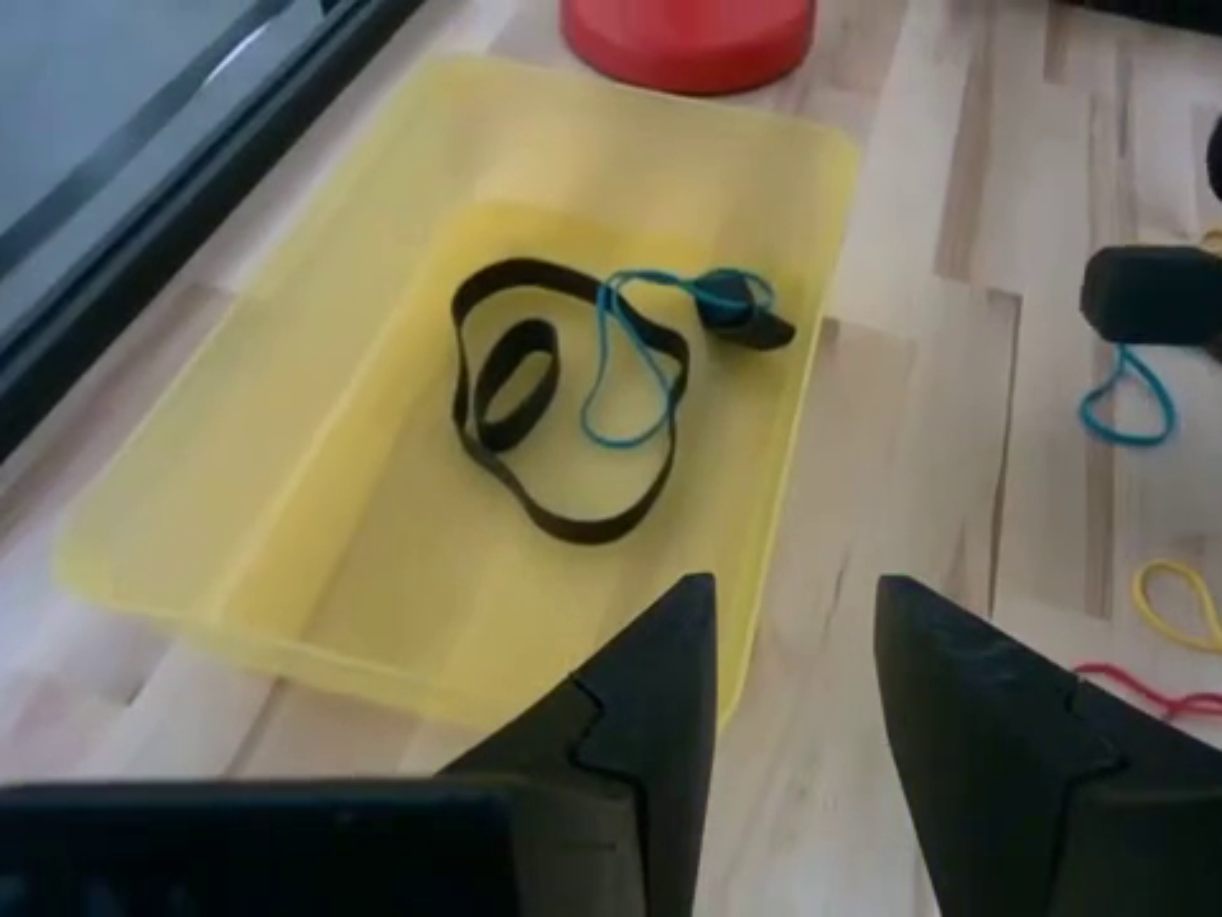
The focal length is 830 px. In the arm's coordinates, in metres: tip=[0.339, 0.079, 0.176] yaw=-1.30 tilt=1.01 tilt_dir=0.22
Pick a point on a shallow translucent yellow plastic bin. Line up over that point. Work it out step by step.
Shallow translucent yellow plastic bin: at (286, 485)
Where the gripper would land: (717, 879)
Gap right in the picture ~ -0.159 m
Gap up in the picture ~ 0.126 m
Picture right, in the arm's axes = (cos(yaw), sin(yaw)) = (cos(-1.30), sin(-1.30)) = (0.267, -0.964)
Picture up, in the arm's axes = (-sin(yaw), cos(yaw)) = (0.964, 0.267)
Move = gap right * picture right + gap up * picture up = -0.159 * (0.267, -0.964) + 0.126 * (0.964, 0.267) = (0.079, 0.187) m
New position = tip + move = (0.339, 0.079) + (0.079, 0.187) = (0.418, 0.266) m
Length of the move = sqrt(0.079**2 + 0.187**2) = 0.203 m
Lined up before the move (within 0.02 m)? 0.203 >= 0.02, so no
